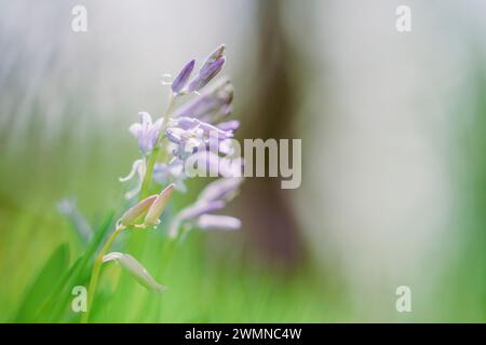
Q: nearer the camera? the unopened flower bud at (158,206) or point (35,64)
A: the unopened flower bud at (158,206)
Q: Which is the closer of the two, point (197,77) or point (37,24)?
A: point (197,77)
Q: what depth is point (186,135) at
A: 26.8 centimeters
